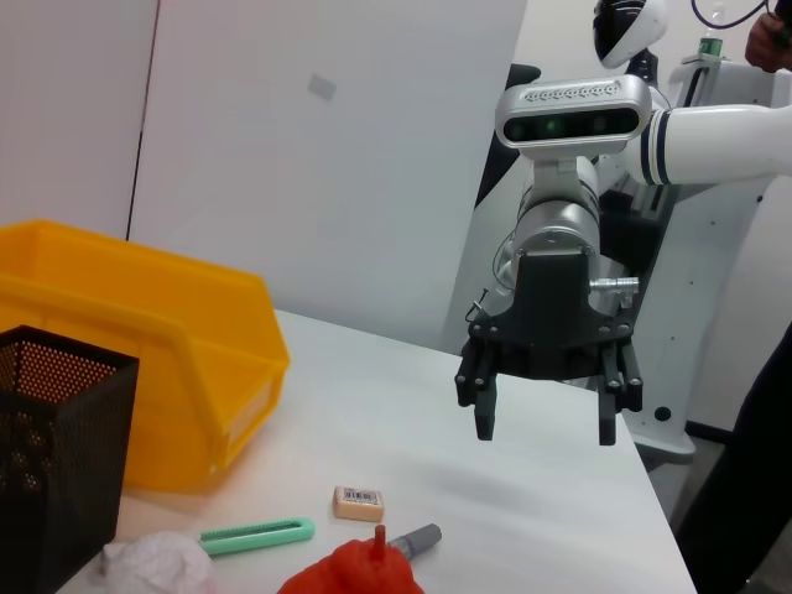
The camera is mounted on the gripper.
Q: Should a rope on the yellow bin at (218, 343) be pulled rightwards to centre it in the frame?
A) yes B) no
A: A
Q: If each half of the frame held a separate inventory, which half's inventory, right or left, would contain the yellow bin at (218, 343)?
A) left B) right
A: A
